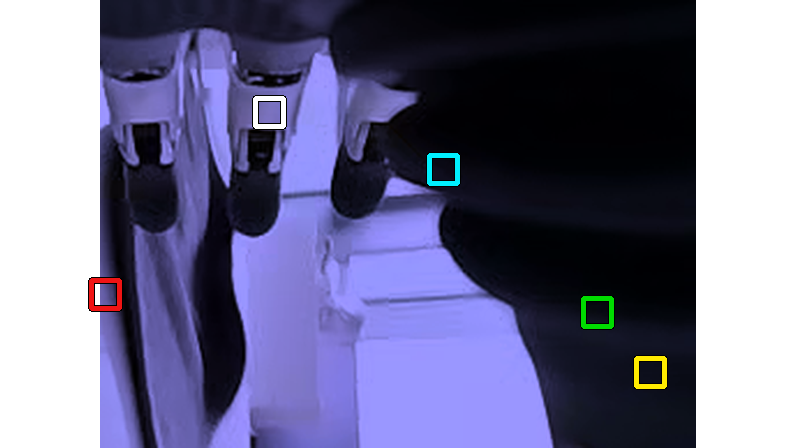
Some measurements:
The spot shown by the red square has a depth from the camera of 255 millimeters.
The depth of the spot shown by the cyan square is 72 millimeters.
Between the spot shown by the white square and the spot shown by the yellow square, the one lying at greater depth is the spot shown by the white square.
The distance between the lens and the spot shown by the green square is 68 millimeters.
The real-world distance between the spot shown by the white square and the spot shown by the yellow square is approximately 91 millimeters.
